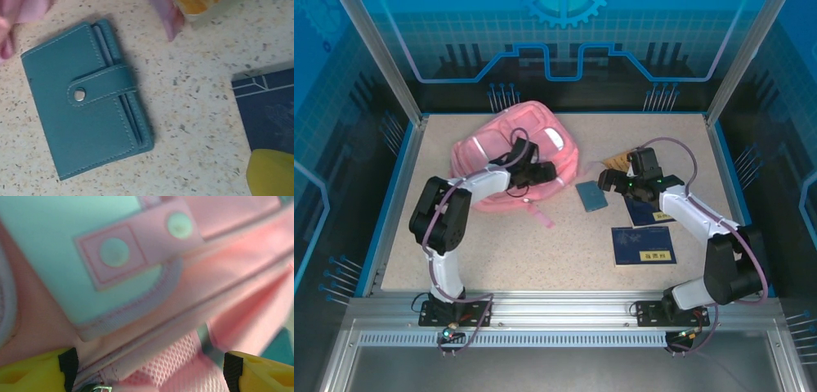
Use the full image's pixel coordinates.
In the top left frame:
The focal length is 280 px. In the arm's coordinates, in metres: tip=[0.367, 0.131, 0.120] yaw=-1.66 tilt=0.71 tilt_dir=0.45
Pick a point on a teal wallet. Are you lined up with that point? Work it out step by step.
Teal wallet: pixel (88, 98)
Where the gripper would land if it went straight down: (173, 130)
Offset right in the picture ≈ -0.057 m
Offset up in the picture ≈ 0.023 m
Picture right, in the arm's axes = (cos(yaw), sin(yaw)) = (cos(-1.66), sin(-1.66)) = (-0.089, -0.996)
Picture up, in the arm's axes = (-sin(yaw), cos(yaw)) = (0.996, -0.089)
Move = offset right × picture right + offset up × picture up = -0.057 × (-0.089, -0.996) + 0.023 × (0.996, -0.089) = (0.028, 0.055) m
Target = tip + move = (0.367, 0.131) + (0.028, 0.055) = (0.395, 0.186) m
Length of the move = √(0.028² + 0.055²) = 0.062 m
Lined up (within 0.02 m)? 0.062 ≥ 0.02, so no
